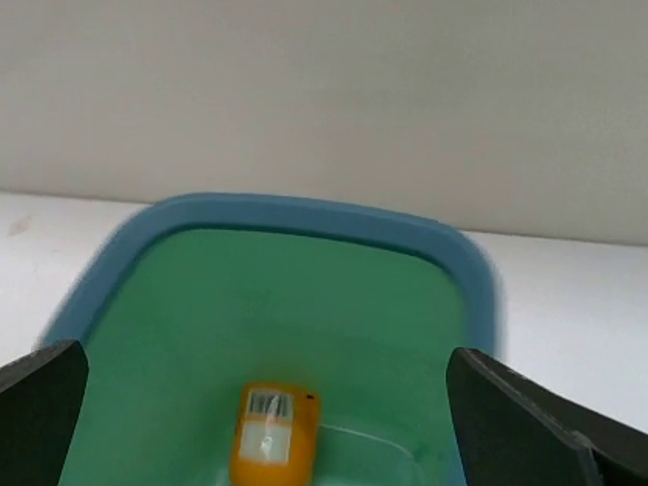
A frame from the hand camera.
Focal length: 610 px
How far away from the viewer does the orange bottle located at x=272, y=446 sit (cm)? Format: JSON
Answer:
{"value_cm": 43.6}
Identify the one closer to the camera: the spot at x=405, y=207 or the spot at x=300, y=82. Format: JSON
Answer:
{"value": "spot at x=300, y=82"}
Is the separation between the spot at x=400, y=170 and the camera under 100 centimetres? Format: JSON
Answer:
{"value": true}
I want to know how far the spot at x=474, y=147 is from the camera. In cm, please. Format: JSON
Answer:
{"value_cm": 56.2}
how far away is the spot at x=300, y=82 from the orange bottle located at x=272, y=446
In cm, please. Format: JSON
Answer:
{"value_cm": 30.8}
